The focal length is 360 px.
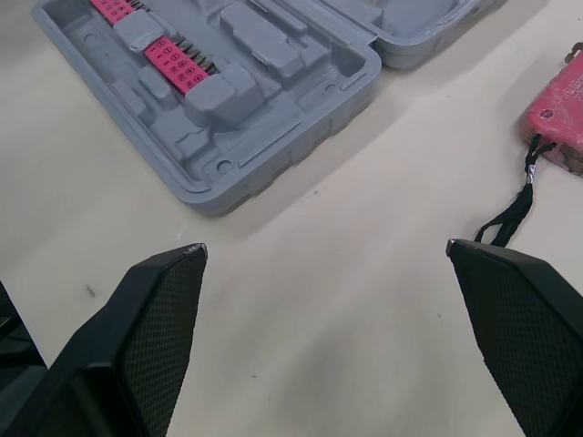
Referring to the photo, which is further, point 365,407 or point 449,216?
point 449,216

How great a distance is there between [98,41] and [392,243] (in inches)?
8.46

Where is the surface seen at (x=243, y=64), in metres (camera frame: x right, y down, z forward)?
(-0.028, -0.085, 0.202)

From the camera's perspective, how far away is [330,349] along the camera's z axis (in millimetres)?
142

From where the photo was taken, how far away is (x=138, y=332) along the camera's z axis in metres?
0.061

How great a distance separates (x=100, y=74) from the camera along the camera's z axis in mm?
213

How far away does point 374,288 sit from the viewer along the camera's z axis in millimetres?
149

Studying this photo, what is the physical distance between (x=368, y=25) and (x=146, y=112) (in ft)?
0.410

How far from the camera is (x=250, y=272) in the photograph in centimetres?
16.0

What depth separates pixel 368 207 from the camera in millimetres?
166

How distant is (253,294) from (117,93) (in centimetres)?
13.4

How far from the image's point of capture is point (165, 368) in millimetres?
71

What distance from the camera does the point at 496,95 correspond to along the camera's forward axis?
7.26 inches

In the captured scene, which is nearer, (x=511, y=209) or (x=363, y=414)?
(x=363, y=414)

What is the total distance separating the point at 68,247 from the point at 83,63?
101mm

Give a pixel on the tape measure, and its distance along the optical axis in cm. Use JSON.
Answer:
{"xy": [560, 113], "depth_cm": 15.8}

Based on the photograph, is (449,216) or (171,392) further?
(449,216)

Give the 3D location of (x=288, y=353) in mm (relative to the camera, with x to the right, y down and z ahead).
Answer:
(-2, 55, 143)
